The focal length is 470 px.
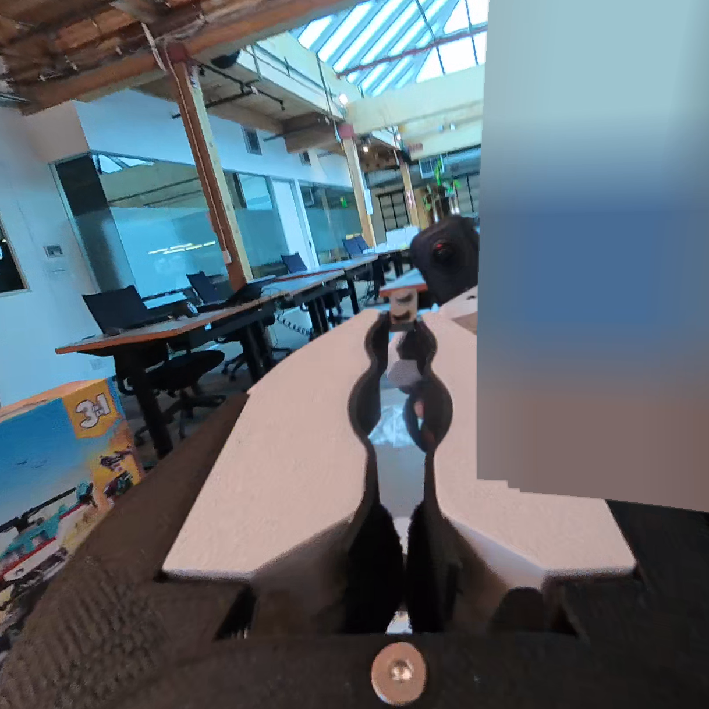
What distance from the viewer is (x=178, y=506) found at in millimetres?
76

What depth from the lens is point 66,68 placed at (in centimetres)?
454.4

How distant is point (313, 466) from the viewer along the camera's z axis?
0.263 ft

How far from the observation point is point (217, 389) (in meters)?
4.047

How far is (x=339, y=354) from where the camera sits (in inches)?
4.22

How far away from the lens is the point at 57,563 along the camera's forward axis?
377 mm

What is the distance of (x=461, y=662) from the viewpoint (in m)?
0.049

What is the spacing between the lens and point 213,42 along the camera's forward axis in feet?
13.825

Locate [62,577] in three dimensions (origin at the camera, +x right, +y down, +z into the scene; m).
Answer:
(-0.038, 0.030, 0.068)

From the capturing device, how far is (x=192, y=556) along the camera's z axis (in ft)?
0.223

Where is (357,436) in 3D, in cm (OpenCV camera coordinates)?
(0.1, 1.5, 8.6)

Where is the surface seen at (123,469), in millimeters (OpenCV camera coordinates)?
(-201, 103, 444)

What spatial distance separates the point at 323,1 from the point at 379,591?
4.640 metres

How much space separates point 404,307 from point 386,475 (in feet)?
1.406

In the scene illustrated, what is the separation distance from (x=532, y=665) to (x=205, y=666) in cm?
3.5
